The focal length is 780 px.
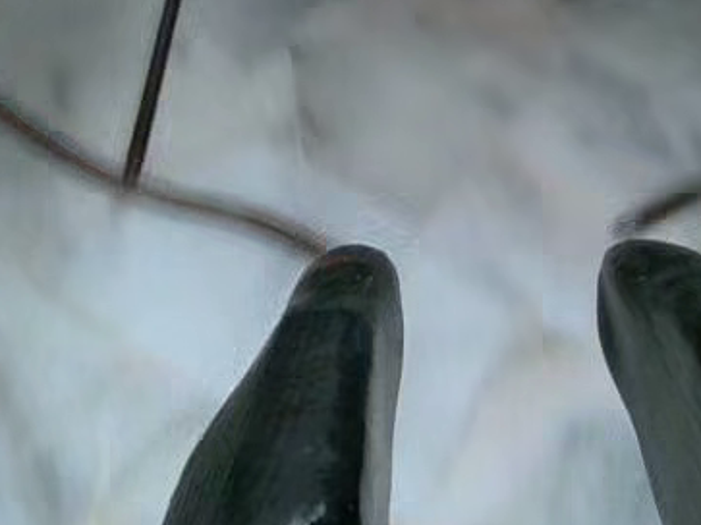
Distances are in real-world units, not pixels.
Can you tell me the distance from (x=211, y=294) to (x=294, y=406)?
83.7 cm

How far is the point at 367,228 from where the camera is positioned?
0.901m

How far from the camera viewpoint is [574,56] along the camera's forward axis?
993 mm

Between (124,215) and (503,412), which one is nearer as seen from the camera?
(503,412)

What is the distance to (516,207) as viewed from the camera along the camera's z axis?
0.888 metres

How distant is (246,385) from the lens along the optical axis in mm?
70

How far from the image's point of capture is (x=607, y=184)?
0.886 metres

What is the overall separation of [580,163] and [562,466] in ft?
1.183

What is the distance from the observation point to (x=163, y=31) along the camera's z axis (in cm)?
92.2

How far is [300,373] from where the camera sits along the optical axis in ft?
0.223

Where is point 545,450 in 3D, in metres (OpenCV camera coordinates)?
(0.190, 0.182, 0.753)

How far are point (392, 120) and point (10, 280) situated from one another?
1.605 feet

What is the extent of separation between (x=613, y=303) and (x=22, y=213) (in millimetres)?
986

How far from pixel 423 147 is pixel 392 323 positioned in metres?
0.878

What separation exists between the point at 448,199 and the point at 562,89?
0.223 m

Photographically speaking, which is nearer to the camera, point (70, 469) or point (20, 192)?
point (70, 469)

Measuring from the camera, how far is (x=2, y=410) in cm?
86.5

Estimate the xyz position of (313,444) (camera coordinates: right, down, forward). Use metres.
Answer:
(-0.003, 0.014, 0.062)

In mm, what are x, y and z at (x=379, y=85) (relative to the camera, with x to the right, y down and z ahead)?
(39, -233, 1011)

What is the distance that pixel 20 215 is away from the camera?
0.978 meters

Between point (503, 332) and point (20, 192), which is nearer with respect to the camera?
point (503, 332)
